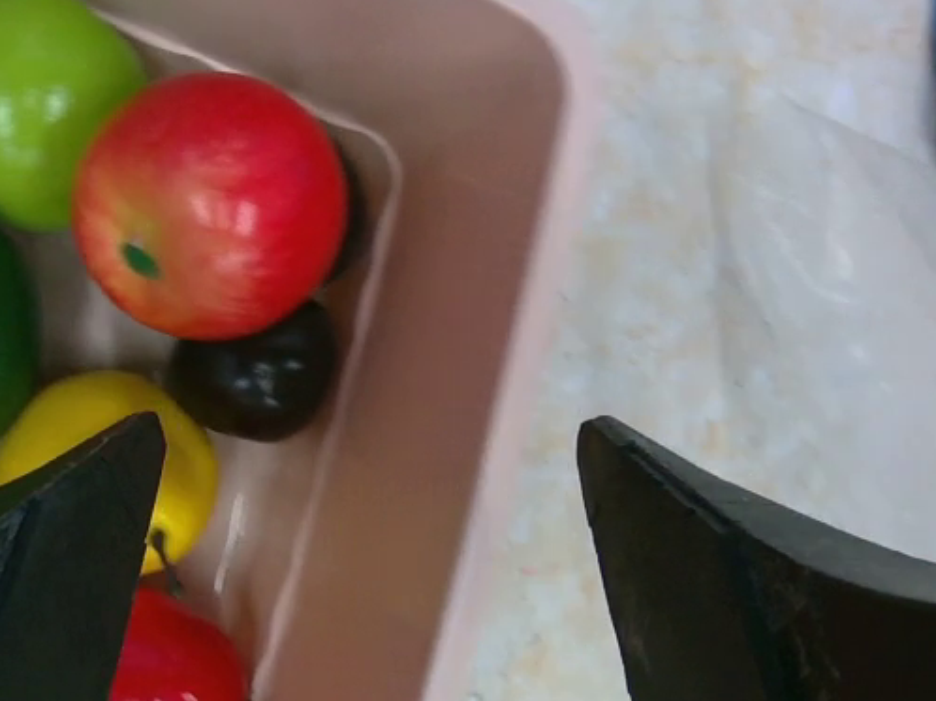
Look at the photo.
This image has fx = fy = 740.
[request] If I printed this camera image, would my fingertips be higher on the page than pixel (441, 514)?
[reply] yep
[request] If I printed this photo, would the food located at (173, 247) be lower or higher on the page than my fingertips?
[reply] higher
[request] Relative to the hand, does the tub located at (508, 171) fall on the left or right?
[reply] right
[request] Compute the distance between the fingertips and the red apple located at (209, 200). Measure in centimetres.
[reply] 8.4 centimetres
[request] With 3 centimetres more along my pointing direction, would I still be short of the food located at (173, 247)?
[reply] yep
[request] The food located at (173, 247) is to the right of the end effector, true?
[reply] nope
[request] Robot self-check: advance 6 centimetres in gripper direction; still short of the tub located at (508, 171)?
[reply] yep
